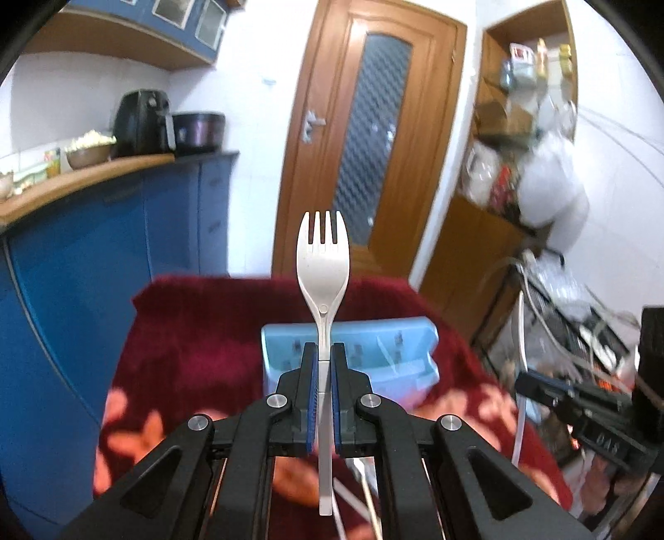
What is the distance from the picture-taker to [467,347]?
41.6 centimetres

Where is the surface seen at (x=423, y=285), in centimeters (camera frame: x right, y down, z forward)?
(56.5, 1.1, 143.0)

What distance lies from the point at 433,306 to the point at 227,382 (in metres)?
1.20

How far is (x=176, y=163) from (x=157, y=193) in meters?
0.14

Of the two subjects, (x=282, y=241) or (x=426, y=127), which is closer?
(x=426, y=127)

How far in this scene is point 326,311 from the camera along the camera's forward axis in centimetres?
12.0

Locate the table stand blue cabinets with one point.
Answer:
(103, 266)

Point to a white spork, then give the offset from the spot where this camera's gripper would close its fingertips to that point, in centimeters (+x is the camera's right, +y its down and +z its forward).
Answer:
(324,266), offset (-0.1, -4.3, -0.7)

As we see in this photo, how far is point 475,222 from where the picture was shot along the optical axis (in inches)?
38.15

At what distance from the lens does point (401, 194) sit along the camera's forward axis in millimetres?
1336

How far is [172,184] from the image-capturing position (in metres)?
0.72

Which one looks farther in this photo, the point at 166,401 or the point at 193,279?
the point at 193,279

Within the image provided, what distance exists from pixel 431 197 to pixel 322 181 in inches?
24.88

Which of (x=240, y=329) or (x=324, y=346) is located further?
(x=240, y=329)

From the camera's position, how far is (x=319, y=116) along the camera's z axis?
3.696 ft

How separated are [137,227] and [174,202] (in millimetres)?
228

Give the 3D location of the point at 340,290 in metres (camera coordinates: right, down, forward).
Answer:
(0.007, 0.003, 0.122)

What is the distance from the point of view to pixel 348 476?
0.21 meters

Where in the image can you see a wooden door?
[373, 137]

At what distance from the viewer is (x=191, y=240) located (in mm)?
987
